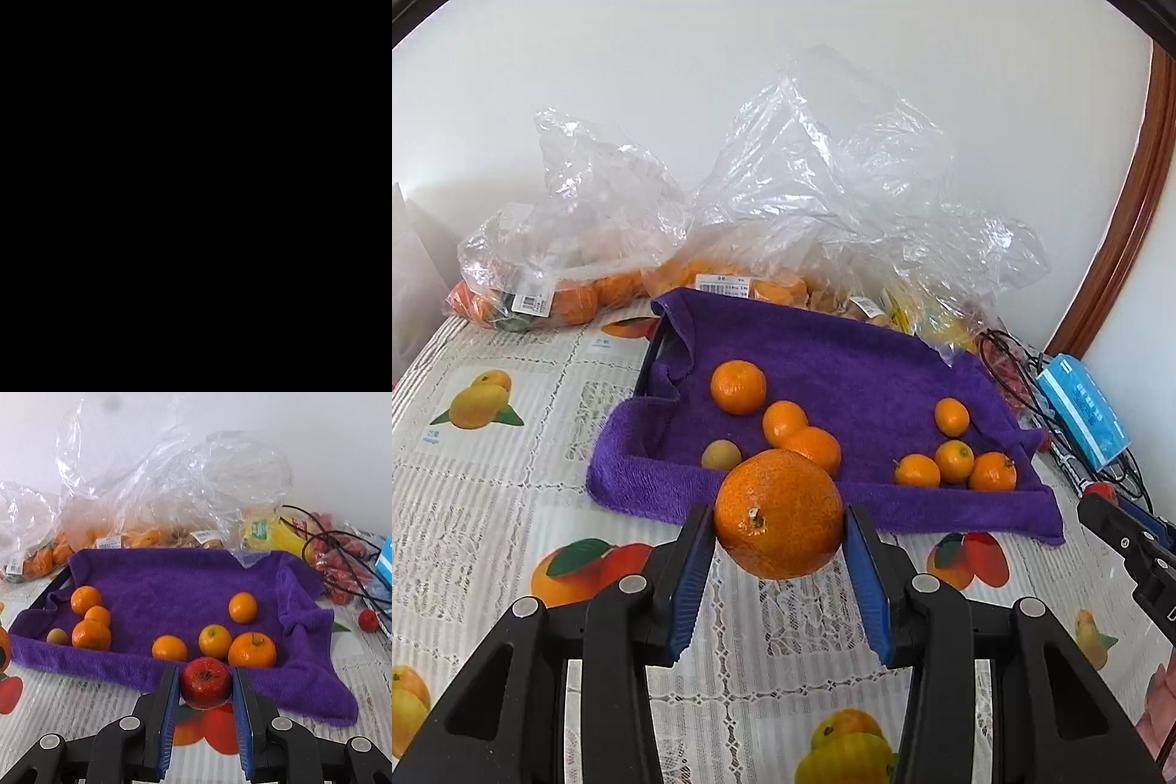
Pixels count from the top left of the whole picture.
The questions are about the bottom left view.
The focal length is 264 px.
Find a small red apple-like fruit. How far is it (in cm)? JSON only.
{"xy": [206, 682], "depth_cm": 10.6}
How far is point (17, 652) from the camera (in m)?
0.245
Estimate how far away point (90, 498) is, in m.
0.228
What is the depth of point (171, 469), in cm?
29.8
